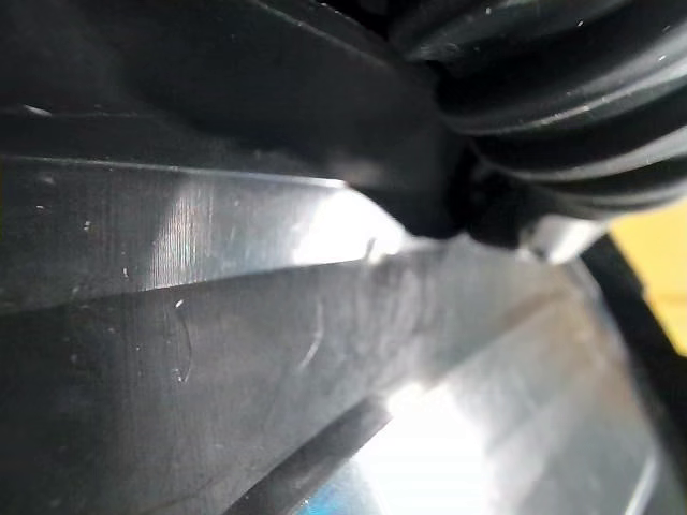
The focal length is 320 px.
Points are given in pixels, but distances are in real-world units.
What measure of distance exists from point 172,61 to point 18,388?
0.208 ft

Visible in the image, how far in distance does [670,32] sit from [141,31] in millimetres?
78

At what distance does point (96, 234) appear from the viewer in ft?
0.200

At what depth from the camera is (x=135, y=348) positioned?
6.4cm

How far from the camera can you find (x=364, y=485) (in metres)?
0.082

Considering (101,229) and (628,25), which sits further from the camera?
(101,229)

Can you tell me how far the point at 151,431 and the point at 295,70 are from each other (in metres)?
0.081

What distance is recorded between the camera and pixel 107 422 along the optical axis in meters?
0.061

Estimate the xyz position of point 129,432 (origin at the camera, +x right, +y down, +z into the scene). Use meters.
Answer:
(-0.043, 0.032, 0.062)

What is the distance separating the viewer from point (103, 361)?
0.201 ft

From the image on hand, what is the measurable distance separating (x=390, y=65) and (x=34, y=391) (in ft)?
0.324

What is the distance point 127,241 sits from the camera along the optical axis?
6.4 centimetres

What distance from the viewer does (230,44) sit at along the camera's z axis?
6.3cm

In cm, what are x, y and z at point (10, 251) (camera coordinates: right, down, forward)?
(-5.8, -0.3, 5.4)

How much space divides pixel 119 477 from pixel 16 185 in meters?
0.055

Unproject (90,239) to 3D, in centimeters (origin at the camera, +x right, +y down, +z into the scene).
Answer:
(-4.9, -0.5, 6.0)

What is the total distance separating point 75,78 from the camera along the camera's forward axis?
54 millimetres

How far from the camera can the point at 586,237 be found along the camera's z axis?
7.8 cm
